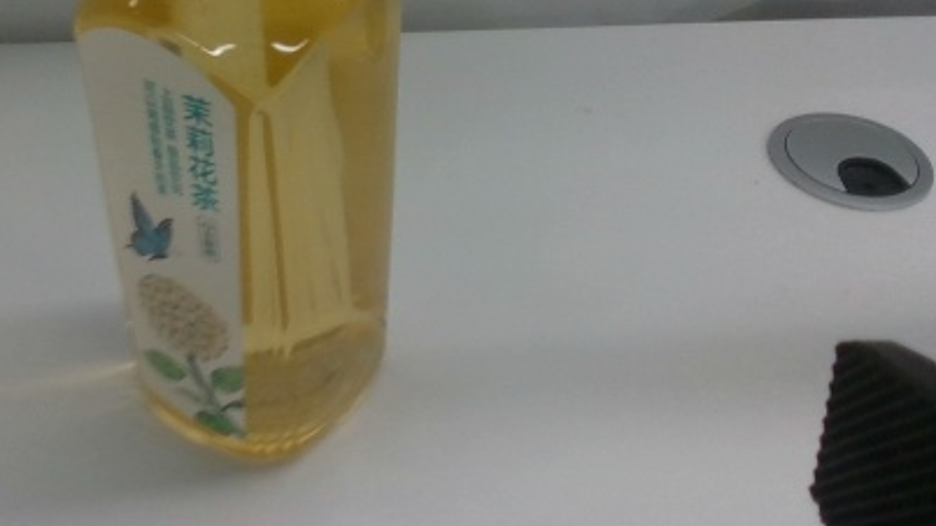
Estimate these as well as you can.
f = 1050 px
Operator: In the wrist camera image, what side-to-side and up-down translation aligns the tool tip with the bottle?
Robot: Left 2.6 centimetres, up 0.1 centimetres
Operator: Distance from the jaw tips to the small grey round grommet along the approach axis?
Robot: Roughly 25.3 centimetres
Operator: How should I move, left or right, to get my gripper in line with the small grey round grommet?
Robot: Right
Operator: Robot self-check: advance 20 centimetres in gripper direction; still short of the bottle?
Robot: No
